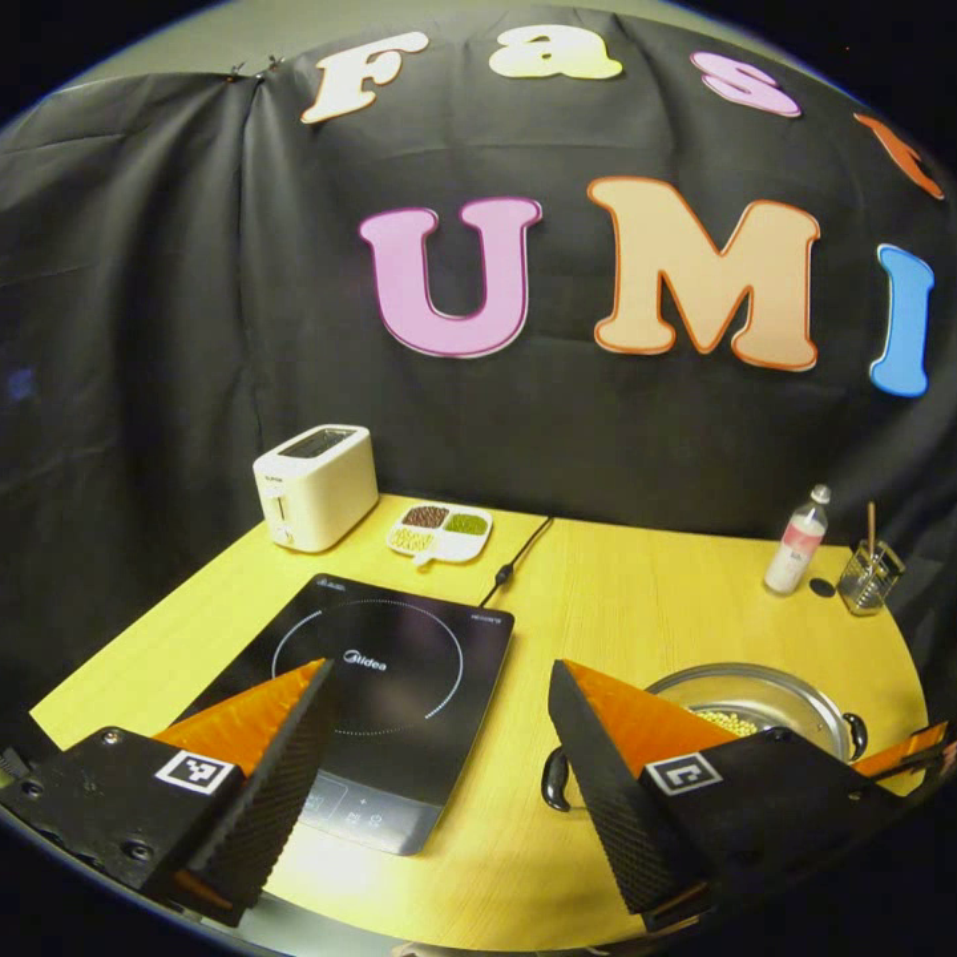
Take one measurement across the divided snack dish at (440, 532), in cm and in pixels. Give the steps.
Real size ≈ 15.5 cm
Opposite edges: (391, 529), (487, 540)
Apparent size = √((487 - 391)² + (540 - 529)²) = 97 px
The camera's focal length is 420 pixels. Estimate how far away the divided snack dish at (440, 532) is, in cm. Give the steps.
Depth = focal length · real size / apparent size = 420 · 15.5 / 97 = 67.1 cm
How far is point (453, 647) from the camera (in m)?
0.389
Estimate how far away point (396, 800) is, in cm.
23.7
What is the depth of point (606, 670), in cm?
40.8
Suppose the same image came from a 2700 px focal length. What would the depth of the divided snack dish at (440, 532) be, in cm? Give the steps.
Depth = focal length · real size / apparent size = 2700 · 15.5 / 97 = 431.4 cm
